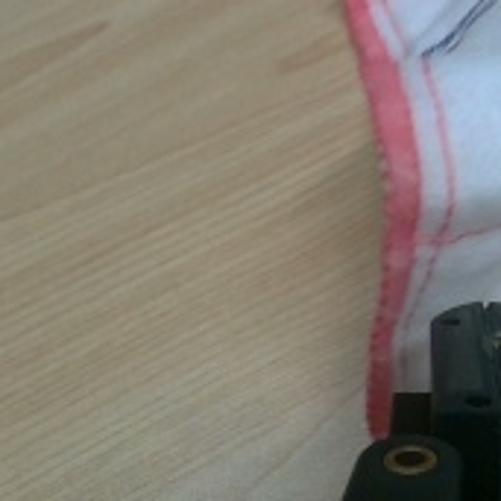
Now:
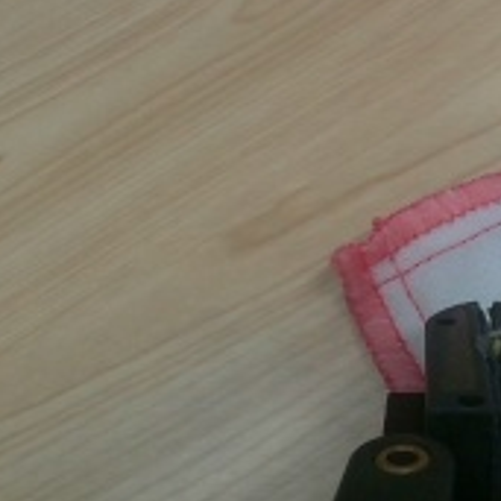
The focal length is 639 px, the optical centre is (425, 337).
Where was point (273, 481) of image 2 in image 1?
[307, 206]
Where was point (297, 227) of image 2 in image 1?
[329, 55]
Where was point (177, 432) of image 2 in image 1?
[237, 179]
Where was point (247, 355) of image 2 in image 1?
[290, 132]
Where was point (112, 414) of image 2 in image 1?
[189, 171]
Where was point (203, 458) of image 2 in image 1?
[256, 194]
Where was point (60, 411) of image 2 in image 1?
[150, 171]
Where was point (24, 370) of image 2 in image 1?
[124, 148]
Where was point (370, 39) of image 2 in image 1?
out of view
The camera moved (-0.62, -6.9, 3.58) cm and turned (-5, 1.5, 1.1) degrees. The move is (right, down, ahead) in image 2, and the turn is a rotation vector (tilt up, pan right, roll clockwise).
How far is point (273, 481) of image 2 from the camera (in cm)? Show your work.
Match in image 1: (307, 206)
Lens distortion: small
Corrected for the turn = (307, 206) rotated by (5, -1.5, -1.1) degrees = (284, 148)
Parallax in y = 148 − 481 = -333 px
Pixels from centre = 148 − 337 = -189 px
Depth = (focal length × move down − pixels from centre × move ahead) ÷ parallax = (639 × (-6.9) − (-189) × 3.58) ÷ (-333) = (-4409.1 − (-676.62)) ÷ (-333) = -3732.48 ÷ (-333) = 11.2 cm
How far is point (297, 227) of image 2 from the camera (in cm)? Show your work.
Match in image 1: (329, 55)
Lens distortion: small
Corrected for the turn = (329, 55) rotated by (5, -1.5, -1.1) degrees = (301, -14)
Parallax in y = -14 − 227 = -241 px
Pixels from centre = -14 − 337 = -351 px
Depth = (focal length × move down − pixels from centre × move ahead) ÷ parallax = (639 × (-6.9) − (-351) × 3.58) ÷ (-241) = (-4409.1 − (-1256.58)) ÷ (-241) = -3152.52 ÷ (-241) = 13.1 cm
